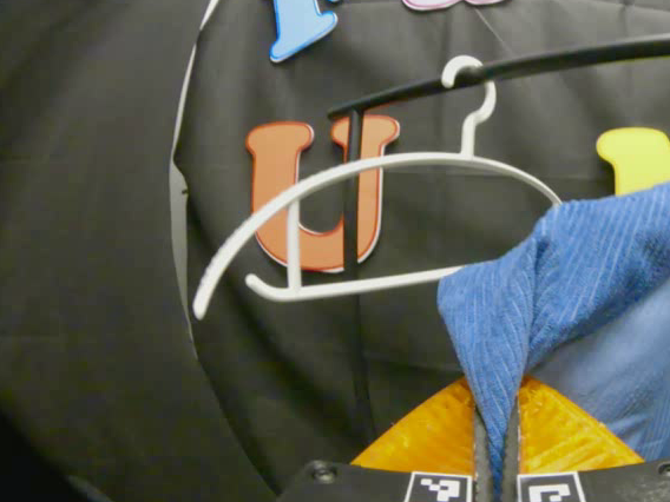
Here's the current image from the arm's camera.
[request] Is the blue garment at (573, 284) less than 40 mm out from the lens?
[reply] no
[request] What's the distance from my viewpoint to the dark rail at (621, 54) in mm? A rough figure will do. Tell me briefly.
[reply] Approximately 138 mm.
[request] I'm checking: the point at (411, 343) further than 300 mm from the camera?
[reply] yes
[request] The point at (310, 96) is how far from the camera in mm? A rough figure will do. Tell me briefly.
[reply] Roughly 647 mm from the viewpoint.
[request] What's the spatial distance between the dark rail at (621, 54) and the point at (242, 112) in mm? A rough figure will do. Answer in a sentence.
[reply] It comes to 690 mm.
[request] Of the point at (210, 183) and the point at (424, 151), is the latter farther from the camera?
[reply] no
